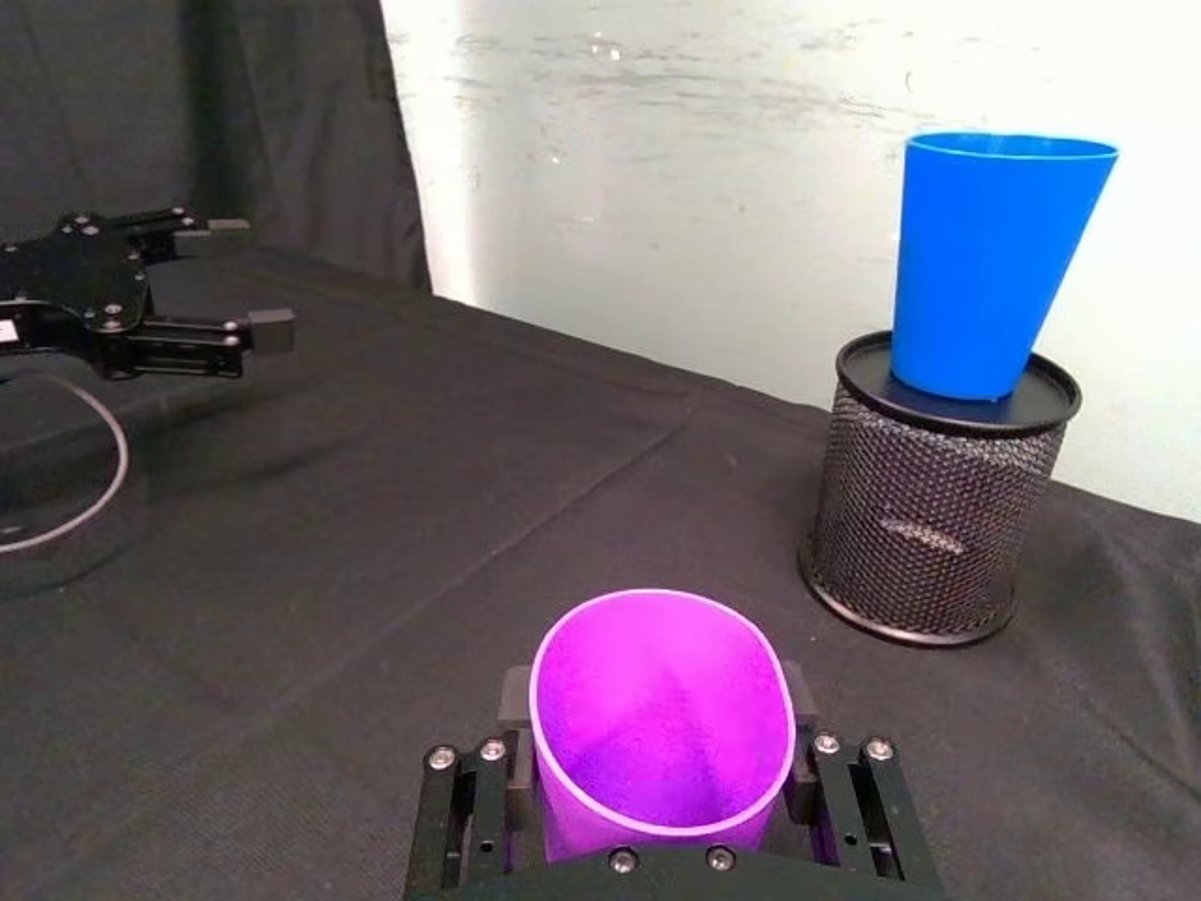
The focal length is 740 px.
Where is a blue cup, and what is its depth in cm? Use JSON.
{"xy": [999, 205], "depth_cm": 22.0}
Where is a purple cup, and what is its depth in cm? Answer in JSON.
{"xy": [661, 708], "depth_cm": 16.8}
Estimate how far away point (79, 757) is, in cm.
24.0
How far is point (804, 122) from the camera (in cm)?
68.2
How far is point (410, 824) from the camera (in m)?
0.221
